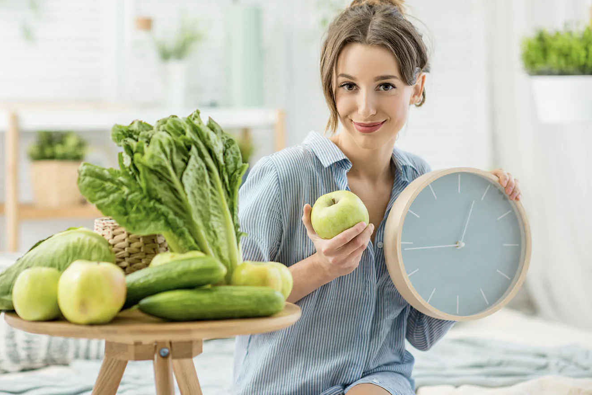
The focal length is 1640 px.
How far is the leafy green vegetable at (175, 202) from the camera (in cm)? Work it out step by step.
Edge pixels: (78, 169), (239, 252)
True size ≈ 23.4 cm
Apparent size = √((239 - 78)² + (252 - 169)²) = 181 px
Depth = focal length × true size / apparent size = 1640 × 23.4 / 181 = 212.0 cm
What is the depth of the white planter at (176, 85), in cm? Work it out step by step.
Edge pixels: (174, 60), (174, 110)
True size ≈ 16.3 cm
Apparent size = 110 - 60 = 50 px
Depth = focal length × true size / apparent size = 1640 × 16.3 / 50 = 534.6 cm
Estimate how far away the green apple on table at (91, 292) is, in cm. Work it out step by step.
Edge pixels: (57, 292), (126, 292)
True size ≈ 8.4 cm
Apparent size = 126 - 57 = 69 px
Depth = focal length × true size / apparent size = 1640 × 8.4 / 69 = 199.7 cm
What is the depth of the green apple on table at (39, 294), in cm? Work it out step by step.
Edge pixels: (36, 266), (36, 321)
True size ≈ 6.7 cm
Apparent size = 321 - 266 = 55 px
Depth = focal length × true size / apparent size = 1640 × 6.7 / 55 = 199.8 cm
